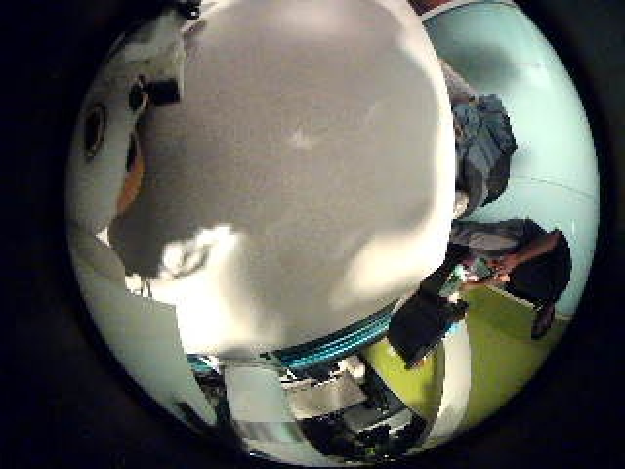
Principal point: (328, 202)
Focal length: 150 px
Q1. Which sits closer to the camera, the surface at x=323, y=280 or the surface at x=208, y=256, in this frame? Use a full sentence.
A1. In the depth comparison of the surface at x=323, y=280 and the surface at x=208, y=256, the closer one is the surface at x=208, y=256.

Q2. how far between the surface at x=227, y=215 and the surface at x=340, y=317
Use a full sentence.
A2. Going straight from the surface at x=227, y=215 to the surface at x=340, y=317 covers 14.5 centimeters.

Q3. Between the surface at x=422, y=311 and the surface at x=323, y=280, what's the distance? Use a full sentence.
A3. The vector from the surface at x=422, y=311 to the surface at x=323, y=280 has a length of 90.6 centimeters.

